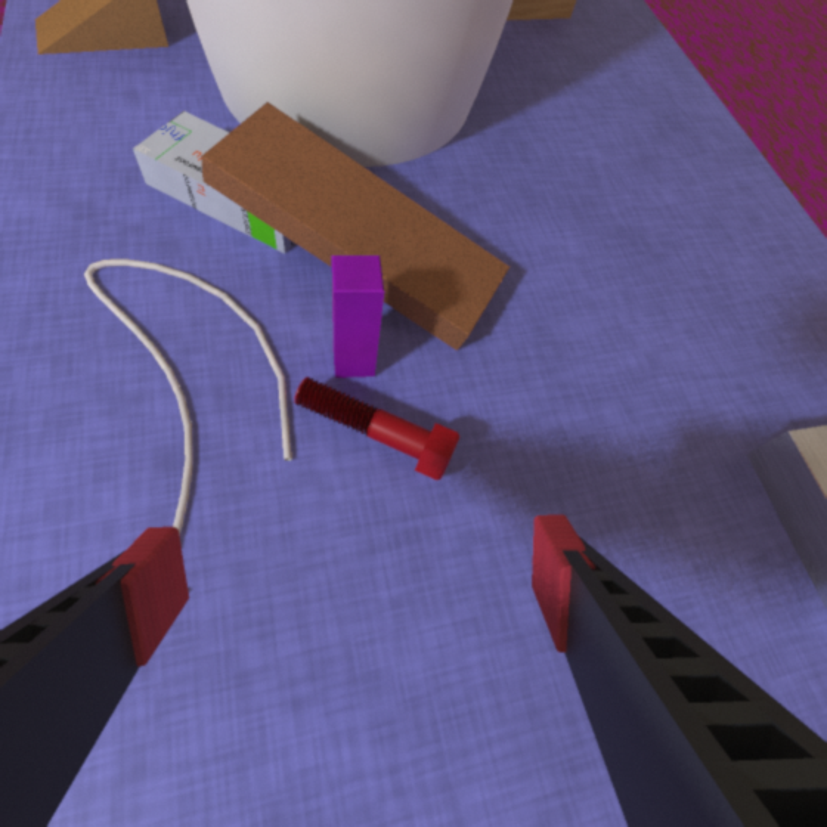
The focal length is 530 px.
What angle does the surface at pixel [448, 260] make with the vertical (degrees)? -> Around 79 deg
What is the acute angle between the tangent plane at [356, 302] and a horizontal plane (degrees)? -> Around 90 deg
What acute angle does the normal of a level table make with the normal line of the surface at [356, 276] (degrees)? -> Around 0 deg
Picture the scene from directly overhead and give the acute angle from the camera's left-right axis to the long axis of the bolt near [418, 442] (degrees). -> Around 23 deg
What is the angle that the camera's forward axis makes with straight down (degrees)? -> Around 28 deg
